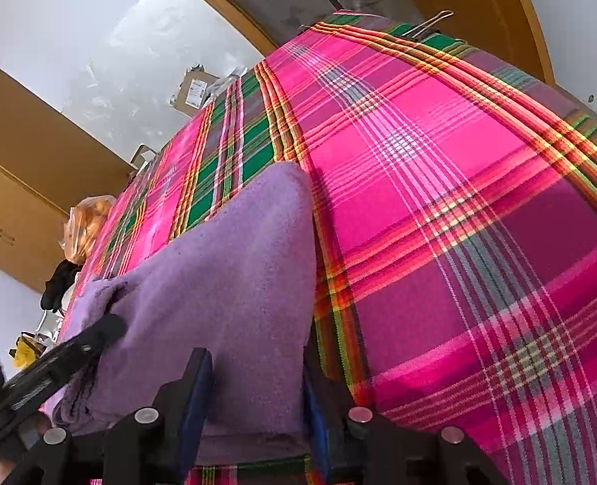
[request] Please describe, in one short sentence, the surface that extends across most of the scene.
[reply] The surface is covered with a brightly coloured plaid cloth.
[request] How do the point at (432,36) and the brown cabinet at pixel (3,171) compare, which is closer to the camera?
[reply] The point at (432,36)
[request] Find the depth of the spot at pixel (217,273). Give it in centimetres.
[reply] 17.4 cm
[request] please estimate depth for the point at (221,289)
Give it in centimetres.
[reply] 16.5 cm
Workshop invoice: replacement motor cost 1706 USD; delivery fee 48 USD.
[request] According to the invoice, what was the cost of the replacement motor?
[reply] 1706 USD
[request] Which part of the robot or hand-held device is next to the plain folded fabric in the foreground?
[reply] The black gripper jaws
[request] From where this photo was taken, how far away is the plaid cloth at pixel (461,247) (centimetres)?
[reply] 11.5 cm
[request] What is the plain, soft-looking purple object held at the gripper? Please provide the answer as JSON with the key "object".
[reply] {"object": "cloth"}
